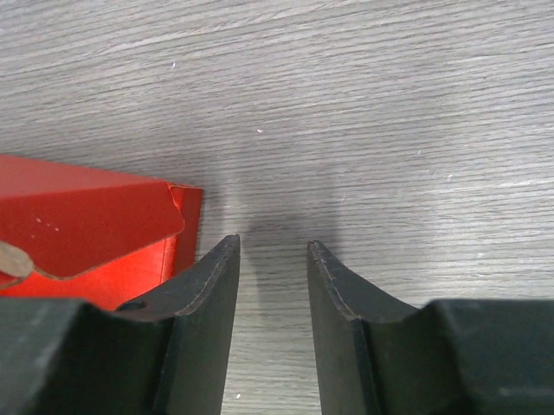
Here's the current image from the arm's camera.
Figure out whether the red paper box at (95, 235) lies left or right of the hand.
Left.

